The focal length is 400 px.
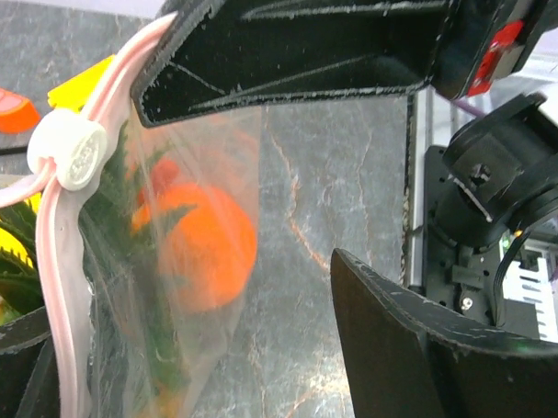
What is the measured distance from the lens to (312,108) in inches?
19.54

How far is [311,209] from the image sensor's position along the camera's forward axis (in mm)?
421

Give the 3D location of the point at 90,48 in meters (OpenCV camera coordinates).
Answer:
(-0.264, -0.225, 0.534)

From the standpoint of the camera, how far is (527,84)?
540 millimetres

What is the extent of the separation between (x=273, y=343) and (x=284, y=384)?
0.113 feet

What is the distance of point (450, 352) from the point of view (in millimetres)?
65

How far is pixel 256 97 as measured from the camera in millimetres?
109

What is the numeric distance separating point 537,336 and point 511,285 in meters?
0.05

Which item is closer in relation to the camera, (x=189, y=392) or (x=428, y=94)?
(x=189, y=392)

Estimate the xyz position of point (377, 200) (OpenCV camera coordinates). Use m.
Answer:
(0.103, -0.009, 0.432)

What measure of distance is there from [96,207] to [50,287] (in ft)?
0.10

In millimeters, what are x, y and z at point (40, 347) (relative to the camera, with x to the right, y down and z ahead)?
(-41, 24, 65)

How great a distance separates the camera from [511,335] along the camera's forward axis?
78mm

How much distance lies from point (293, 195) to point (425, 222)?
5.34 inches

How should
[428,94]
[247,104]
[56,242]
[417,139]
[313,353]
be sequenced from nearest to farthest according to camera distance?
[56,242], [247,104], [313,353], [417,139], [428,94]

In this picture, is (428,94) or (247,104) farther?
(428,94)

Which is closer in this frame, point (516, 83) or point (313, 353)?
point (313, 353)

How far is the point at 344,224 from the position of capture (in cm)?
41.4

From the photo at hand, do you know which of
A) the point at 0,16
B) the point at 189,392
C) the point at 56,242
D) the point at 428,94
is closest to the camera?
the point at 56,242

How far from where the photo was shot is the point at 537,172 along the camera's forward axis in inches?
11.23

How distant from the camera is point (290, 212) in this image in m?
0.42

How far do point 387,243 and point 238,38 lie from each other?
34.0 cm

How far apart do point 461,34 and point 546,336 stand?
362mm
